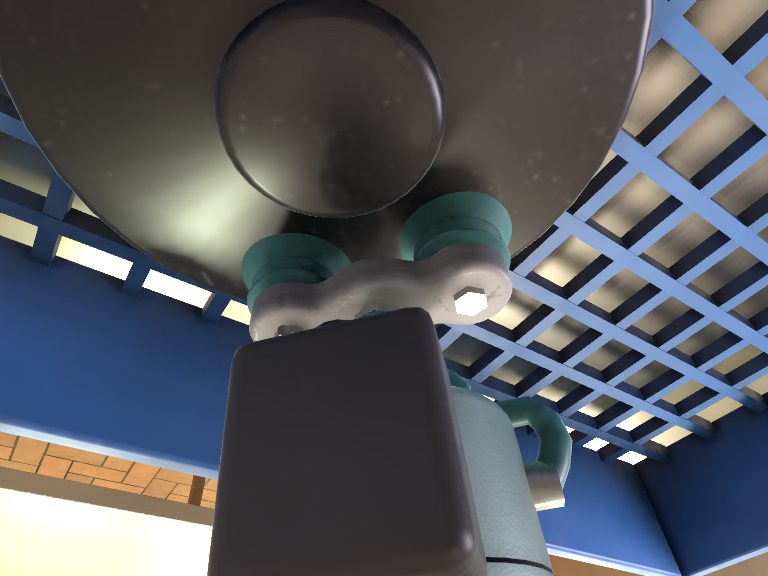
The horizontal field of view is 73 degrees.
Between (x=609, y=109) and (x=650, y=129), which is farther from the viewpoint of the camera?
(x=650, y=129)

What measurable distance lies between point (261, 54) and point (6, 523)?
1.29m

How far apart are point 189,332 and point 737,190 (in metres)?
0.22

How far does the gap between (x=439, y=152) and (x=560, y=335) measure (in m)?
0.16

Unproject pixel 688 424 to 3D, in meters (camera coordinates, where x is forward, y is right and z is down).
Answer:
(0.281, 0.164, 0.074)

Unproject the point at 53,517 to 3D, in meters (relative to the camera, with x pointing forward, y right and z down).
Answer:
(1.034, -0.655, 0.455)

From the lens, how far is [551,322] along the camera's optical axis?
218 mm

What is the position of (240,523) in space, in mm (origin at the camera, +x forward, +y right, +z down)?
(62, -17, 28)

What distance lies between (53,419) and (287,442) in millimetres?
119

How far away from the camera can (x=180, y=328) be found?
19.6 centimetres

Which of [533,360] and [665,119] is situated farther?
[533,360]

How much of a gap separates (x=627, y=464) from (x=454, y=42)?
29.4 centimetres

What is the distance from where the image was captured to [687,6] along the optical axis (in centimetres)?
13.6

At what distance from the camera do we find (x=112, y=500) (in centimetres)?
103.4

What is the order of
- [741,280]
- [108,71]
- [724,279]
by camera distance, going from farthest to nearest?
[724,279] → [741,280] → [108,71]

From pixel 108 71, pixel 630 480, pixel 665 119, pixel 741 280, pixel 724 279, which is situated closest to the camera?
pixel 108 71

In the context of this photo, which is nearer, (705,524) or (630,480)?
(705,524)

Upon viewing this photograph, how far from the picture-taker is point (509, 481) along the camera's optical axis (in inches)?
3.55

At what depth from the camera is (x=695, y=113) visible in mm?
157

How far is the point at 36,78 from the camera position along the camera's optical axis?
0.11 m

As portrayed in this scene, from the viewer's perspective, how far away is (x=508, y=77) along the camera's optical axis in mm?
119

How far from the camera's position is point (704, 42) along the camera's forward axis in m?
0.14

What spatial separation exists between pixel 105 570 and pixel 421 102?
1.49m
